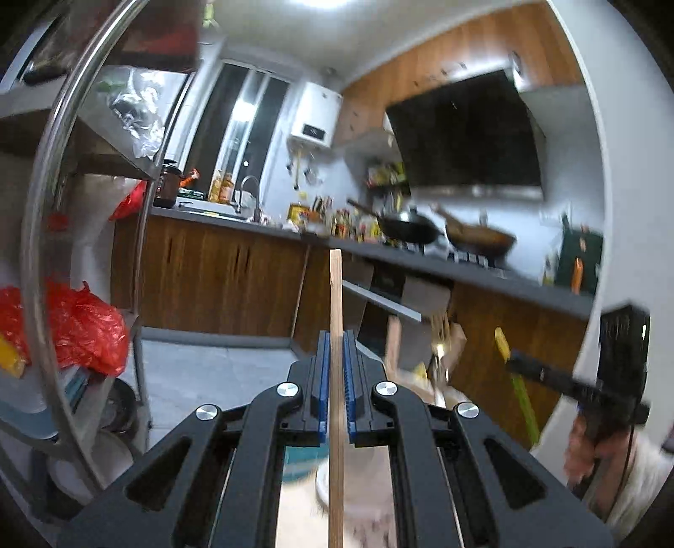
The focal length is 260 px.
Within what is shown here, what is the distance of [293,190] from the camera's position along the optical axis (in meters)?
2.042

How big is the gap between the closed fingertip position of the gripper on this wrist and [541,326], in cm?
59.5

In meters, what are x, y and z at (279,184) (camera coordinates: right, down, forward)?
(-0.443, -0.741, 1.990)

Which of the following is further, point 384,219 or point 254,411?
point 384,219

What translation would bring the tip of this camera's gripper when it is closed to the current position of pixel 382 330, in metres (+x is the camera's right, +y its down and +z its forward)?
(0.184, 0.172, 0.829)

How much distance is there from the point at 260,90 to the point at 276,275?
1.704 metres

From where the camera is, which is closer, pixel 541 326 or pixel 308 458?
pixel 308 458

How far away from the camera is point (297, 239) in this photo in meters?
1.559

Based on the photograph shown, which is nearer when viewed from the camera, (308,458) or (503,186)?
(308,458)

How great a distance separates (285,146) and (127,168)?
1.729 m

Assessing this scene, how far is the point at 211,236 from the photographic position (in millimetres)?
1325

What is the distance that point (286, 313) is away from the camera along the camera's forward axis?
5.397 feet

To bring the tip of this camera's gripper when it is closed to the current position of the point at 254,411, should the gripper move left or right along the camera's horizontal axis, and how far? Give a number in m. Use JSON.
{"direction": "left", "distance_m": 0.024}

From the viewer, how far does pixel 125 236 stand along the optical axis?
3.515 ft

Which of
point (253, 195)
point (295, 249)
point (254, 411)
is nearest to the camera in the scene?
point (254, 411)

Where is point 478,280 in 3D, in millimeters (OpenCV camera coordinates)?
(383, 13, 614)

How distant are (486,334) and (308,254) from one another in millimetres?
1201

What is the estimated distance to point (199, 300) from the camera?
53.47 inches

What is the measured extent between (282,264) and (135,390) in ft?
3.626

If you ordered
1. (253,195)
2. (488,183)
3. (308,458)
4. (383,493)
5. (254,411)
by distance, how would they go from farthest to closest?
(253,195)
(488,183)
(308,458)
(383,493)
(254,411)

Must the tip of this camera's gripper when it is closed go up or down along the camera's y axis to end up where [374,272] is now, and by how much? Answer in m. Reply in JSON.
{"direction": "up", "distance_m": 0.051}

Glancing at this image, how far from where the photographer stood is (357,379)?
0.088 m

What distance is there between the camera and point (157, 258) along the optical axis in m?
1.192

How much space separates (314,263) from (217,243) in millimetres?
582

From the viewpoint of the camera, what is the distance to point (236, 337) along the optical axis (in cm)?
151.2

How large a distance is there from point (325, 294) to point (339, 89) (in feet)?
6.384

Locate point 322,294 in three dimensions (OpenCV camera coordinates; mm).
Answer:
(-63, 99, 1408)
